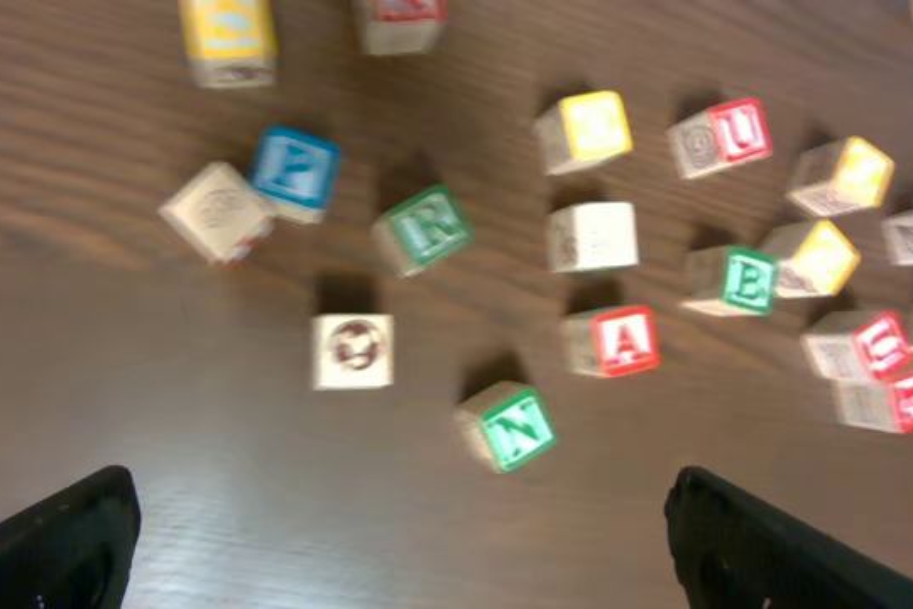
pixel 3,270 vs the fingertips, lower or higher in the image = higher
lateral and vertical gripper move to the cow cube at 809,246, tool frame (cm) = 21.5 right, 2.5 down
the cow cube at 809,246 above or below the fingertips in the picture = above
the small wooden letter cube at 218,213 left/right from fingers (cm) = 7.2 left
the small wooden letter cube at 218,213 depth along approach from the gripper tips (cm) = 14.4
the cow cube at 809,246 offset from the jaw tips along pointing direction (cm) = 19.8
